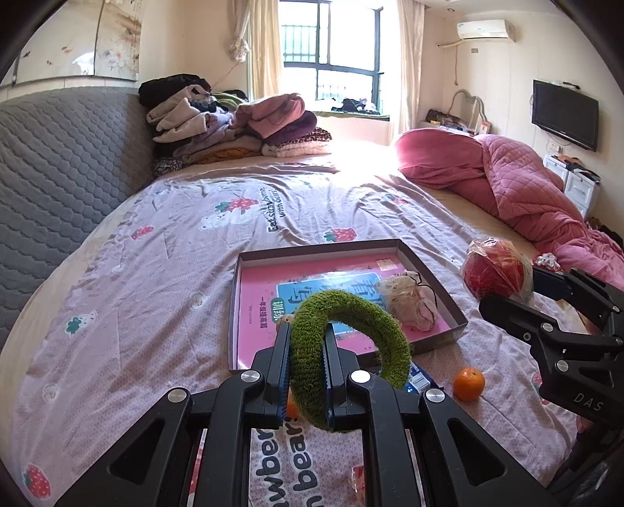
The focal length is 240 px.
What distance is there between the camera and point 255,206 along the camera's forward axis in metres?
0.600

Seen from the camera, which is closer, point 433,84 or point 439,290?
point 439,290

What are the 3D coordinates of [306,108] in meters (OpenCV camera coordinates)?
(-0.010, -0.856, 1.095)

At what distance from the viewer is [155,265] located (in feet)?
1.333

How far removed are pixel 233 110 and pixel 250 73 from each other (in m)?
1.168

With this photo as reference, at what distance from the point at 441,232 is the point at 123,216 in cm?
91.7

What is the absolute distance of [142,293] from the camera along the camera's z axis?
344 millimetres

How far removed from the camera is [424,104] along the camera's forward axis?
238.3 cm

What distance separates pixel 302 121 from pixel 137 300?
1138 mm

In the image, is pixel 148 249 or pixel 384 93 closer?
pixel 148 249

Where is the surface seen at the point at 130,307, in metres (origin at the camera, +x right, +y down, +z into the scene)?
(-0.294, 0.066, 0.317)

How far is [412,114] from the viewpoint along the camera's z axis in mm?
2351

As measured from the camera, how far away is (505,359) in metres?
0.237

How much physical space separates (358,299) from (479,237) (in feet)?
1.940

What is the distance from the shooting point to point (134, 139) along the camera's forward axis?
825 millimetres

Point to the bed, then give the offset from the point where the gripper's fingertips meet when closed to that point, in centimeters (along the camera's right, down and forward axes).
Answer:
[155,273], offset (-28.6, -2.4, 25.8)

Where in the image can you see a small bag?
[410, 307]

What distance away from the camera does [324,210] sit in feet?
1.947

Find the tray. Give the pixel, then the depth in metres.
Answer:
(456,325), 0.284 metres

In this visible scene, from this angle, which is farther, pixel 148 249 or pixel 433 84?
pixel 433 84

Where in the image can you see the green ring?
(351, 339)
